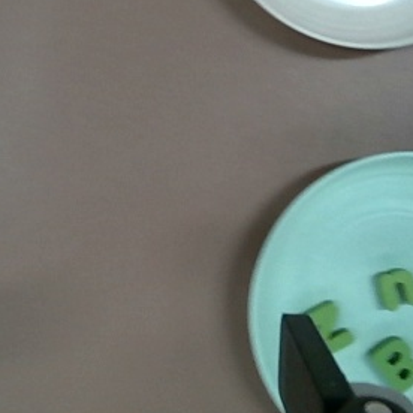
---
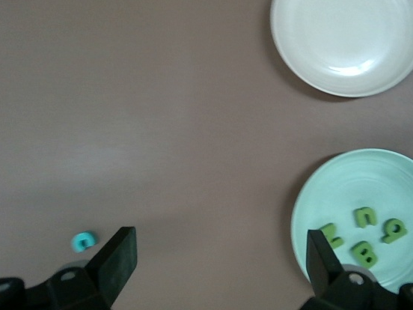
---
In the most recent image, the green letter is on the right.
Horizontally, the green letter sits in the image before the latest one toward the right.
